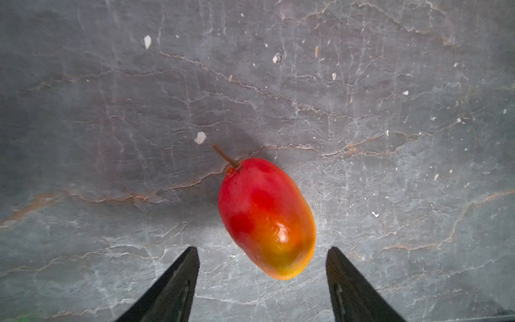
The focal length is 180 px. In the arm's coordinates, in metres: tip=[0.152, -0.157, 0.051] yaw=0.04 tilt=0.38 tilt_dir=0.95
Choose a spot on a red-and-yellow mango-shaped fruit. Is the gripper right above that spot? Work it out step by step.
Red-and-yellow mango-shaped fruit: pixel (263, 207)
Spot straight below the gripper: (259, 259)
Error right in the picture: about 0.003 m
Error up in the picture: about 0.026 m
Picture right, in the arm's axes = (cos(yaw), sin(yaw)) = (cos(0.04), sin(0.04)) = (0.999, 0.040)
Picture up, in the arm's axes = (-sin(yaw), cos(yaw)) = (-0.040, 0.999)
Move = error right * picture right + error up * picture up = 0.003 * (0.999, 0.040) + 0.026 * (-0.040, 0.999) = (0.002, 0.026) m
New position = tip + move = (0.152, -0.157) + (0.002, 0.026) = (0.154, -0.131) m
Length of the move = sqrt(0.002^2 + 0.026^2) = 0.026 m
Lined up (within 0.02 m)? 0.026 >= 0.02, so no
